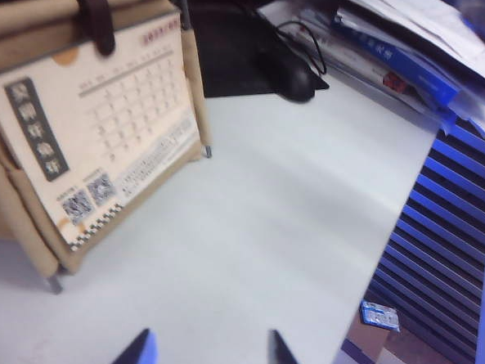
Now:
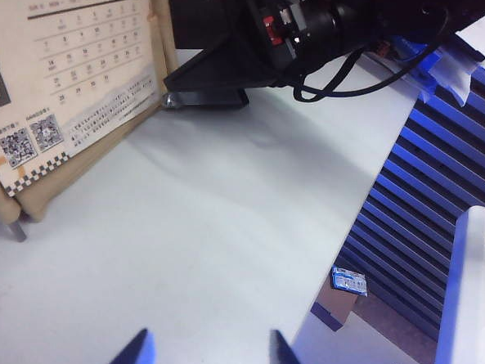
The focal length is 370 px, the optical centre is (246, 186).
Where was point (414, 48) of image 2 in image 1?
[431, 84]
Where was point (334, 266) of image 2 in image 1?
[364, 300]
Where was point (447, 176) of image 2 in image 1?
[476, 205]
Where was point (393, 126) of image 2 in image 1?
[416, 157]
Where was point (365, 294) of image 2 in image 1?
[397, 329]
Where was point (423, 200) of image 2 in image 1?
[452, 230]
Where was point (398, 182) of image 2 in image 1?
[425, 212]
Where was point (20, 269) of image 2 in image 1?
[58, 319]
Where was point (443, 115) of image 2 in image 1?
[467, 144]
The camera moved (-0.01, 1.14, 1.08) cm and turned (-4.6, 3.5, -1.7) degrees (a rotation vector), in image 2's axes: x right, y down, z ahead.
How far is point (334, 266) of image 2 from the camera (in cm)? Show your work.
Match in image 1: (364, 300)
Lens distortion: small
Without the rotation = (364, 300) rotated by (4.6, -3.5, 1.7) degrees = (334, 270)
Shift in y = 270 − 266 = 4 px, too small to triangulate
Depth by eye ≈ 119.3 cm
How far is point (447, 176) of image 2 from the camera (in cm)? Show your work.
Match in image 1: (476, 205)
Lens distortion: small
Without the rotation = (476, 205) rotated by (4.6, -3.5, 1.7) degrees = (445, 181)
Shift in y = 181 − 176 = 5 px, too small to triangulate
Depth by eye ≈ 90.3 cm
